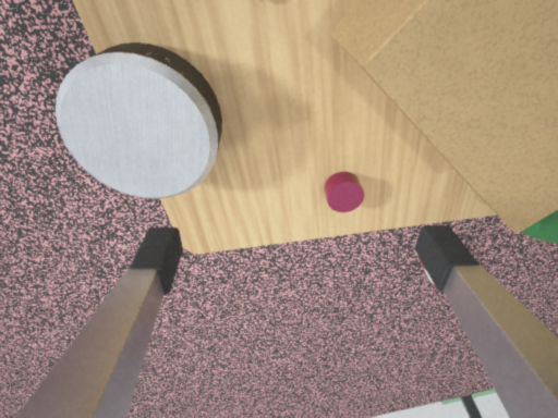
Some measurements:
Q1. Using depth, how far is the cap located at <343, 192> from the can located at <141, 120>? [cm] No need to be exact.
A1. Best guess: 14 cm.

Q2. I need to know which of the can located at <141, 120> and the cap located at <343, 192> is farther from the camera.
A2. The cap is more distant.

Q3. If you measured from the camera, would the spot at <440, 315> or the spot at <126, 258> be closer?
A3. The spot at <126, 258> is nearer.

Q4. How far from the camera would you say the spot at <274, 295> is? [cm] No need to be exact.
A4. 32 cm, roughly.

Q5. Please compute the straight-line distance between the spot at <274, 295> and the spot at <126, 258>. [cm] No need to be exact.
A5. About 14 cm.

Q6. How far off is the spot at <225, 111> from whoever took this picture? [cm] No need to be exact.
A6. That's 20 cm.

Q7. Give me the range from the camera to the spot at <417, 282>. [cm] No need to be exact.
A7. It's roughly 31 cm from the lens.

